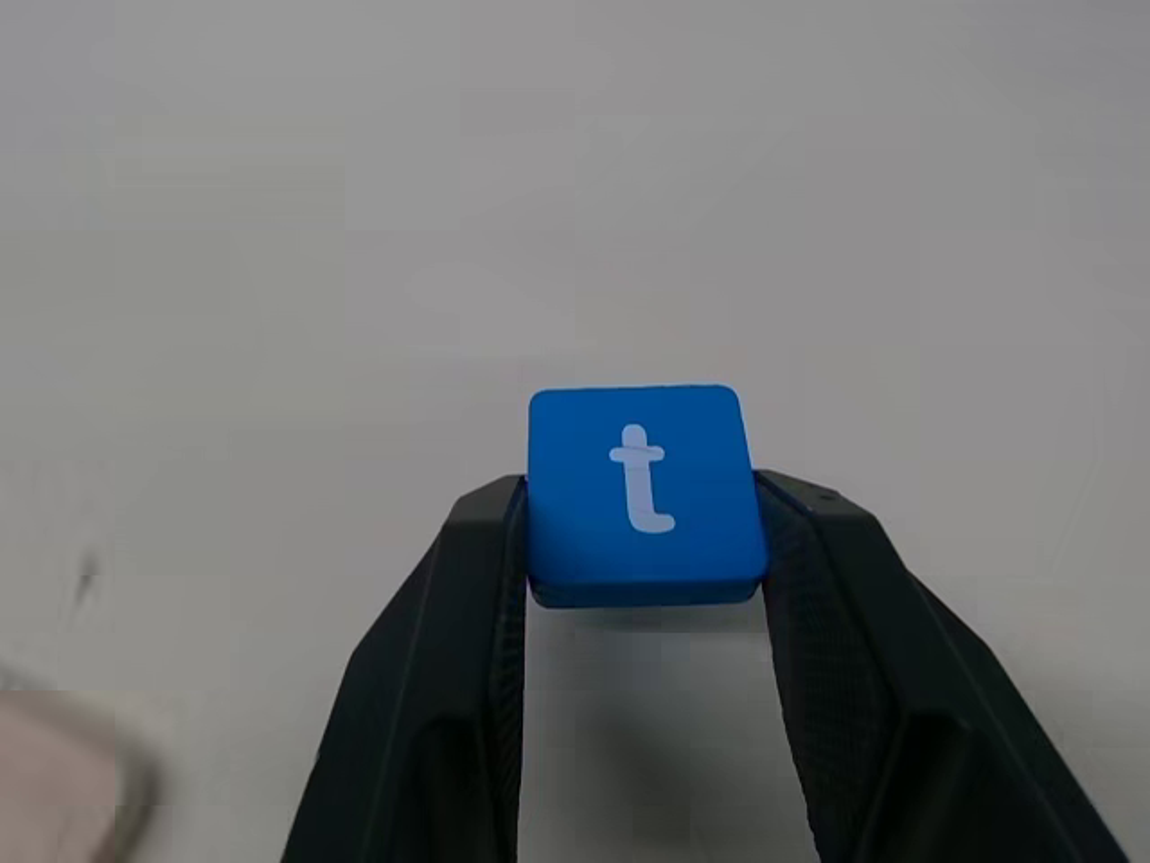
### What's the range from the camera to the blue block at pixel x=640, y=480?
9.4 centimeters

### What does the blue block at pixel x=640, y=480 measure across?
3.0 centimeters

